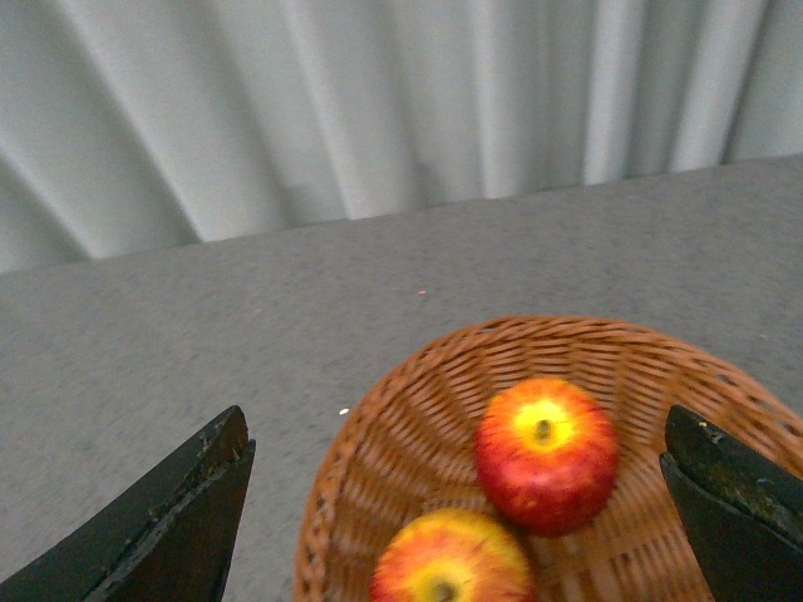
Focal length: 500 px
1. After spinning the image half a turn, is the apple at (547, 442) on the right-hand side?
no
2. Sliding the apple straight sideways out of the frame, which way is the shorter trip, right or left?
right
